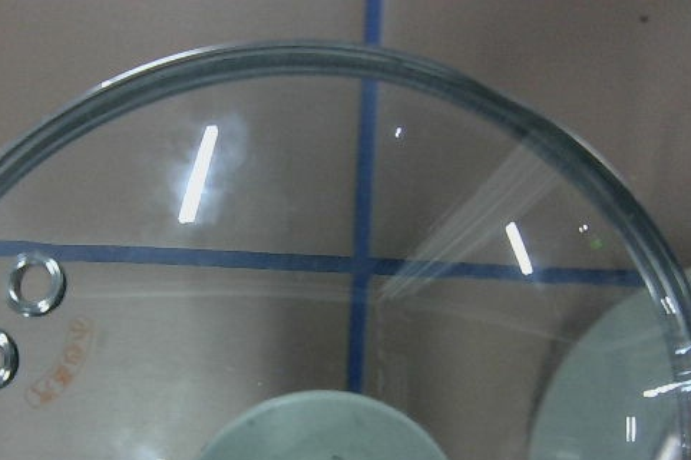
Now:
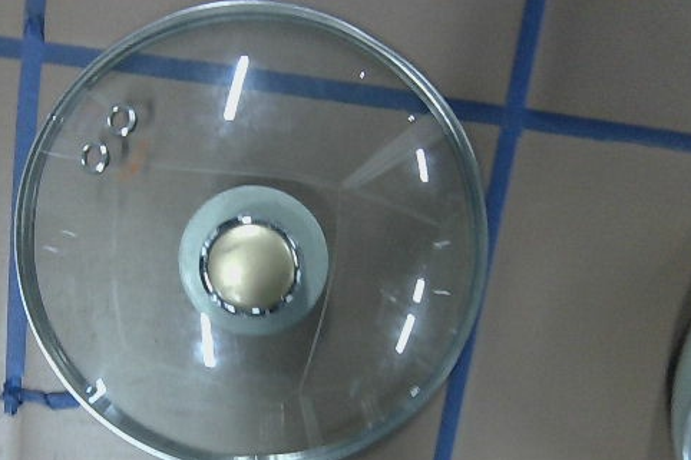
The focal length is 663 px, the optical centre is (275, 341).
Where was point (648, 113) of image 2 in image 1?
[482, 252]
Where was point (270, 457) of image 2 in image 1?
out of view
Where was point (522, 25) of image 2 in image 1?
[366, 192]
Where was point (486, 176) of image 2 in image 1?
[353, 314]
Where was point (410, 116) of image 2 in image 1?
[283, 271]
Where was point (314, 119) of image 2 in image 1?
[204, 280]
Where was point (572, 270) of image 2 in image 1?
[437, 384]
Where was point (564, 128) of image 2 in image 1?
[412, 270]
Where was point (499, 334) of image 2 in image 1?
hidden
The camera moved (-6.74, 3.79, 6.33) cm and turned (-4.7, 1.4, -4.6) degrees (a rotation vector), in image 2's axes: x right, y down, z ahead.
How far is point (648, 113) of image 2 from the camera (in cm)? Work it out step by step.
Same point in image 1: (482, 252)
Lens distortion: small
Without the rotation = (482, 252) rotated by (4.7, -1.4, 4.6) degrees = (476, 213)
Shift in x = 476 − 648 = -172 px
Pixels from centre = 476 − 275 = 201 px
Depth = (focal length × move right − pixels from centre × move ahead) ÷ shift = (663 × (-6.74) − 201 × 6.33) ÷ (-172) = (-4468.62 − 1272.33) ÷ (-172) = -5740.95 ÷ (-172) = 33.4 cm
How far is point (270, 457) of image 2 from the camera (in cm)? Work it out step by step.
Same point in image 1: out of view, so can't triangulate
Estimated depth ≈ 36.9 cm
